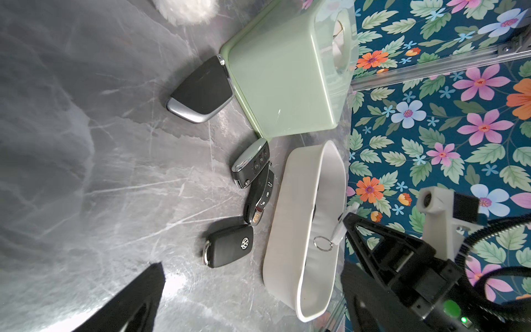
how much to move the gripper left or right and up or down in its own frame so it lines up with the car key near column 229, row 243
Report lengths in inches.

It's 1.1 inches left and 2.7 inches down.

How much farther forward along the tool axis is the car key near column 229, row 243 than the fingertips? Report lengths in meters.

It's 0.078 meters.

